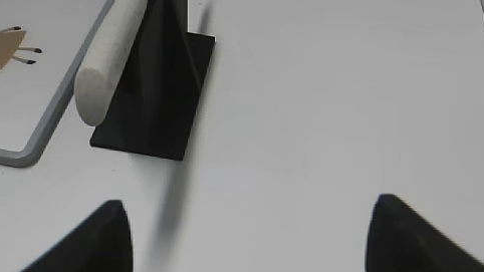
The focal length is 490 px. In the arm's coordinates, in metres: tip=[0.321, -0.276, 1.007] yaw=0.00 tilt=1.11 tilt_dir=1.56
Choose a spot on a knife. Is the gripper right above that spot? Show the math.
Knife: pixel (112, 45)
Where the gripper would land: below the picture
Error right in the picture ≈ -0.075 m
Error up in the picture ≈ 0.159 m
Picture right, in the arm's axes = (cos(yaw), sin(yaw)) = (cos(0.00), sin(0.00)) = (1.000, 0.000)
Picture up, in the arm's axes = (-sin(yaw), cos(yaw)) = (0.000, 1.000)
Move = error right · picture right + error up · picture up = -0.075 · (1.000, 0.000) + 0.159 · (0.000, 1.000) = (-0.075, 0.159) m
New position = tip + move = (0.321, -0.276) + (-0.075, 0.159) = (0.246, -0.117) m
Length of the move = √((-0.075)² + 0.159²) = 0.176 m
Lined up (within 0.02 m)? 0.176 ≥ 0.02, so no
